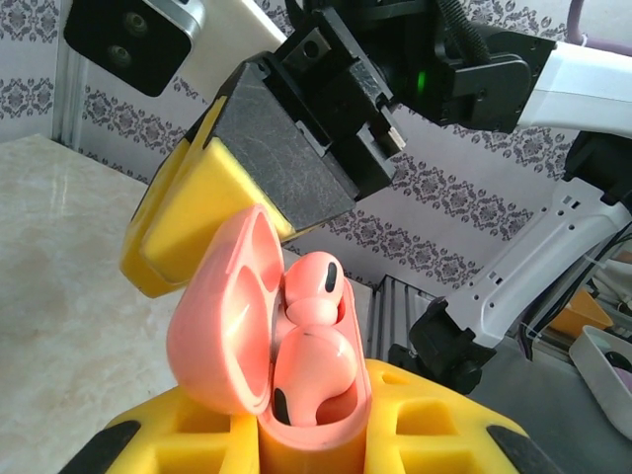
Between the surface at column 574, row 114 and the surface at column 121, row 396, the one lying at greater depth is the surface at column 121, row 396.
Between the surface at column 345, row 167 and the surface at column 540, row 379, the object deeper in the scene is the surface at column 540, row 379.
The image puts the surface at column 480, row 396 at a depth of 58.7 cm.
